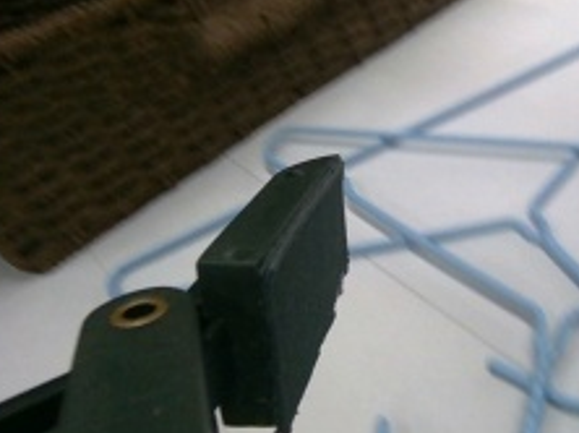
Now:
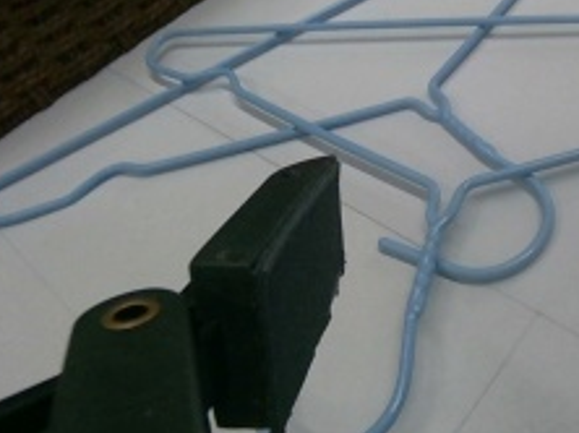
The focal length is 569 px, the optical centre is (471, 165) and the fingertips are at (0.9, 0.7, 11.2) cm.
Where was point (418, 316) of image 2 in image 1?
out of view
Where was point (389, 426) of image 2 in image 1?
out of view
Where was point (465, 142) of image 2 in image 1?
[567, 270]
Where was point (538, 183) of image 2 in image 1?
out of view
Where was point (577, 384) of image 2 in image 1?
out of view
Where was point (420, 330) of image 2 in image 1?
out of view
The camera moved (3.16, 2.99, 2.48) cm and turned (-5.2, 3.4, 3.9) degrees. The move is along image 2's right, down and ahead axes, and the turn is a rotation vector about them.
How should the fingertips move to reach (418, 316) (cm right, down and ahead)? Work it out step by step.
Same point in image 1: out of view, so can't triangulate
Depth by eye ≈ 18.4 cm
Right of the camera = (x − centre x) × depth / focal length = (418 − 471) × 18.4 / 569 = -1.7 cm
Down from the camera = (y − centre y) × depth / focal length = (316 − 165) × 18.4 / 569 = 4.9 cm
From the fingertips = (right, down, depth) − fingertips = (-1.7, 4.9, 18.4) − (0.9, 0.7, 11.2) = (-2.6, 4.2, 7.2) cm
If I closed now, would that point be between the fingertips? no
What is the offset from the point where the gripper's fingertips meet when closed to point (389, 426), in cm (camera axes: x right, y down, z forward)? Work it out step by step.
Same point in image 1: out of view, so can't triangulate
Depth by eye ≈ 16.3 cm
Right of the camera = (x − centre x) × depth / focal length = (389 − 471) × 16.3 / 569 = -2.3 cm
Down from the camera = (y − centre y) × depth / focal length = (426 − 165) × 16.3 / 569 = 7.5 cm
From the fingertips = (right, down, depth) − fingertips = (-2.3, 7.5, 16.3) − (0.9, 0.7, 11.2) = (-3.2, 6.8, 5.1) cm
If I closed now, would that point be between the fingertips? no
